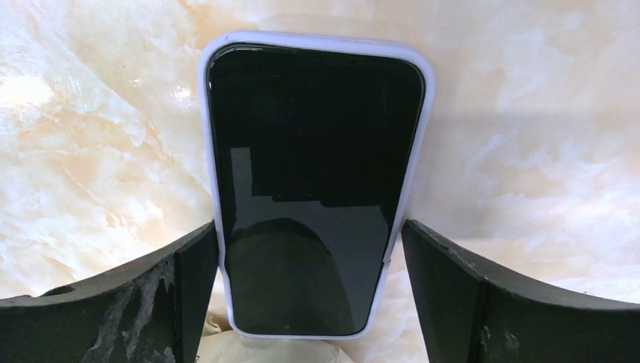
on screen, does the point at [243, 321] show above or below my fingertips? Below.
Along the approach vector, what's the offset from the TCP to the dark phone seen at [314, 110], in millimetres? 13 millimetres.
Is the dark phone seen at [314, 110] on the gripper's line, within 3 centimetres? No
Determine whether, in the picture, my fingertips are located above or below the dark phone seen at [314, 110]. Below.
